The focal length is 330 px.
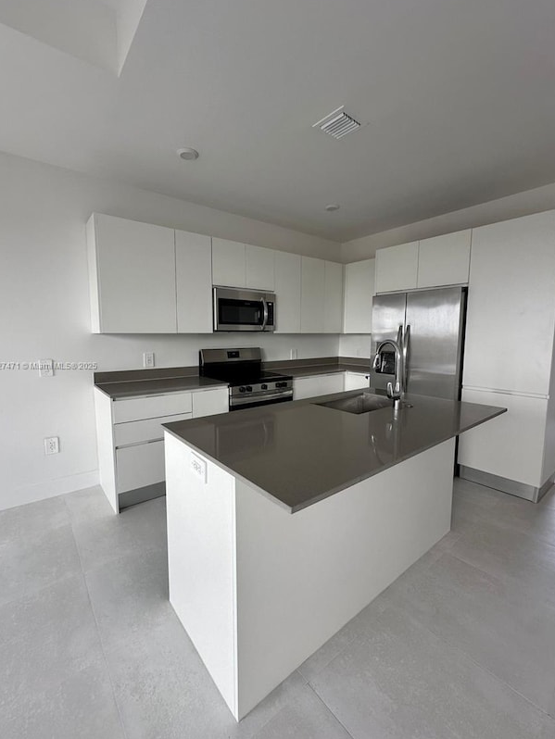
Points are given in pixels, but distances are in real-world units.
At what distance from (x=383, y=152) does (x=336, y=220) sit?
5.02 feet

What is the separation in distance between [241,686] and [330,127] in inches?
108

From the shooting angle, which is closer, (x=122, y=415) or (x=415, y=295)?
(x=122, y=415)

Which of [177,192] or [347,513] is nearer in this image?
[347,513]

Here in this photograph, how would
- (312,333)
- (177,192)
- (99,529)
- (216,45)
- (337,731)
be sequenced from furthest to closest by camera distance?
(312,333)
(177,192)
(99,529)
(216,45)
(337,731)

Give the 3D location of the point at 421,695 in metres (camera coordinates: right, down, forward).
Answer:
(0.54, 1.22, 1.25)

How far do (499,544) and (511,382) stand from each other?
128cm

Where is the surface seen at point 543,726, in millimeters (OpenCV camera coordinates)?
(922, 1237, 1165)

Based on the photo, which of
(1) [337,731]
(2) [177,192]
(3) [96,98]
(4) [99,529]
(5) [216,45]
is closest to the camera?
(1) [337,731]

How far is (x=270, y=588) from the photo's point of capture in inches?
46.7

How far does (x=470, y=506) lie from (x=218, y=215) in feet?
11.6

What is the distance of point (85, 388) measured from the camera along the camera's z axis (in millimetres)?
2764

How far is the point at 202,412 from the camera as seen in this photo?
2801 mm

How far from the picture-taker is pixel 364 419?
1.68 meters

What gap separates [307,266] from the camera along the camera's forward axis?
3867 millimetres

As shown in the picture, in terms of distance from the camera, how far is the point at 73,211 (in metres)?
2.60

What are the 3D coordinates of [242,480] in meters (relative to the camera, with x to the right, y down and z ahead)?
(-0.11, 0.33, 0.99)

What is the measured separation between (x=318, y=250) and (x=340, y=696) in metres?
4.37

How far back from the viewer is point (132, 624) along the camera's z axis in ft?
5.00

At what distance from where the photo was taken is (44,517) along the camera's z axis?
2375 mm

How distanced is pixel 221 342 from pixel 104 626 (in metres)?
2.52

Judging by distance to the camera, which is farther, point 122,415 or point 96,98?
point 122,415

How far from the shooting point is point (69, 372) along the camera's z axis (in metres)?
2.68
